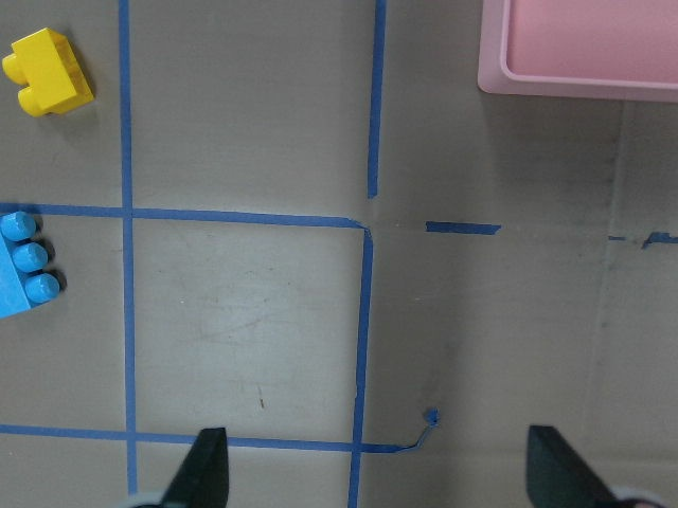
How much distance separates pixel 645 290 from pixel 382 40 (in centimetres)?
36.0

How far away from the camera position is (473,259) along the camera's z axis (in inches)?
19.34

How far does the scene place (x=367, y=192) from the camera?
481 millimetres

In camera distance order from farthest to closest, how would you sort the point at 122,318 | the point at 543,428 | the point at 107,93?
the point at 122,318, the point at 107,93, the point at 543,428

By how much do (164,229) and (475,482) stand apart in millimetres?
420

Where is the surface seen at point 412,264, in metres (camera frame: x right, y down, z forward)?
(0.071, 0.008, 0.492)

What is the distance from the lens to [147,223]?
0.487 meters

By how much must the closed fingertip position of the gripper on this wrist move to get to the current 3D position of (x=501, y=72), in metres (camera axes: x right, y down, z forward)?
(0.108, -0.196, 0.211)

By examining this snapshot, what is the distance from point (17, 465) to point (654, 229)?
70.8 centimetres

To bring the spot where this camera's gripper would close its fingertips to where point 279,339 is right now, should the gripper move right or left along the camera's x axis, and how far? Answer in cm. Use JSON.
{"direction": "left", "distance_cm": 7.7}

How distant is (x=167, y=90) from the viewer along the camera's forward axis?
468 millimetres

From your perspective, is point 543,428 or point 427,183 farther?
point 427,183

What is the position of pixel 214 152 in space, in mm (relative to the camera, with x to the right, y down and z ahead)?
(-123, -100, 477)

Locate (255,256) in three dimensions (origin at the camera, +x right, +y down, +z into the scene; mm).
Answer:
(-86, 1, 492)

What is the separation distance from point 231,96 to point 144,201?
0.134 m

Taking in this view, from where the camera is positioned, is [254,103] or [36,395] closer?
[254,103]

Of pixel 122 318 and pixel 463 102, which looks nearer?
pixel 463 102

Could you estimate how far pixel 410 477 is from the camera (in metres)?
0.528

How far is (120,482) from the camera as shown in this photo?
0.531 meters

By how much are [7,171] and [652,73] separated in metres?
0.625

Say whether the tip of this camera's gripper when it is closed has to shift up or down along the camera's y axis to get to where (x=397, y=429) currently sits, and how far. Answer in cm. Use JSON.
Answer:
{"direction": "down", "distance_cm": 12.6}

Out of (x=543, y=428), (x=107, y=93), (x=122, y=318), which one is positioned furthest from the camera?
(x=122, y=318)

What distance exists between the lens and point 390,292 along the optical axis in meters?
0.497

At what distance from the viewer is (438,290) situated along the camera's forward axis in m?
0.496

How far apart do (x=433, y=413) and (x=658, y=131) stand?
355 mm

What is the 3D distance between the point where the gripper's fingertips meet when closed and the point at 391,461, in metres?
0.401

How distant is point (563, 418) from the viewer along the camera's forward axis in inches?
20.33
